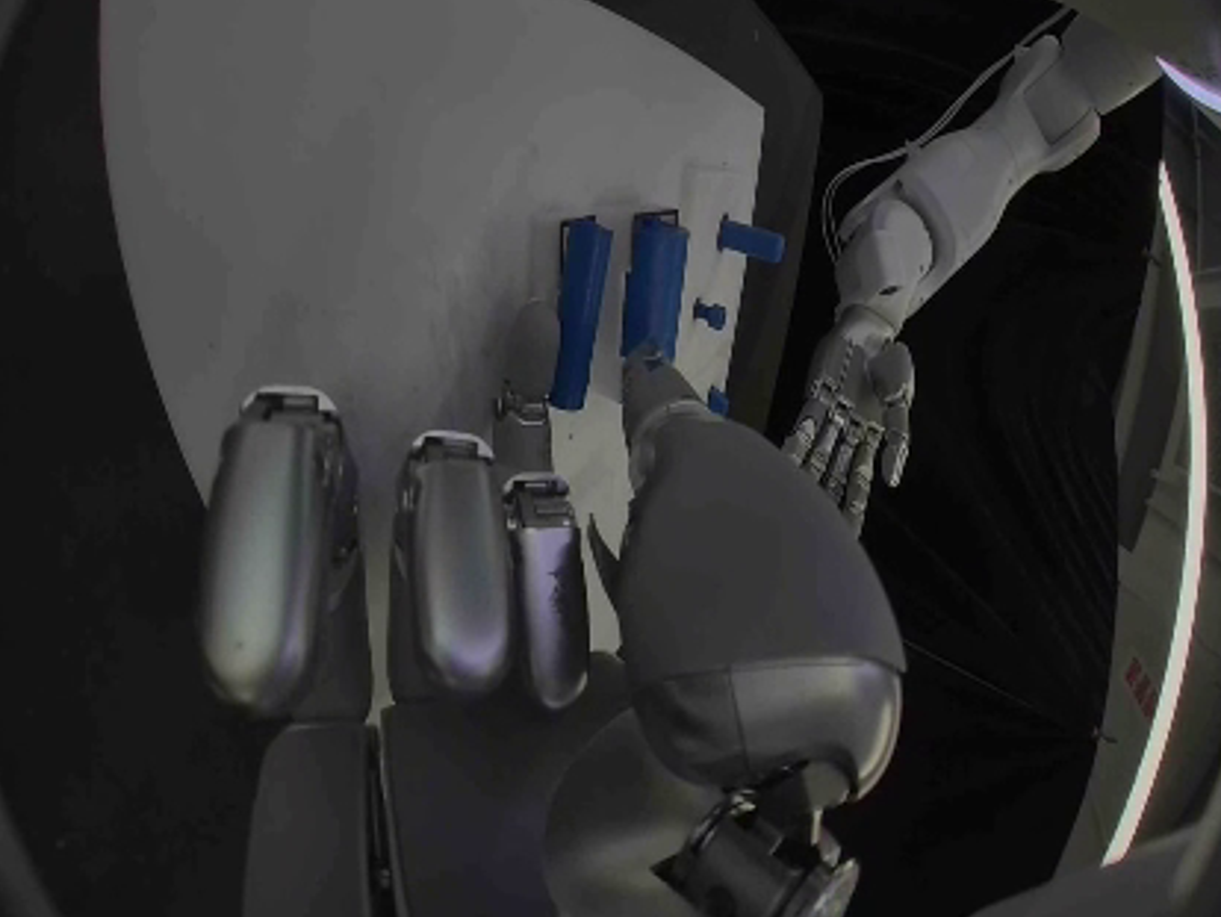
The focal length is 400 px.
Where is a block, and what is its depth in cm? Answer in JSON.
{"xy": [653, 296], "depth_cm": 15.9}
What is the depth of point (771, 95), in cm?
29.1
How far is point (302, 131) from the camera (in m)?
0.067
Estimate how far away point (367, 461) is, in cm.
10.7
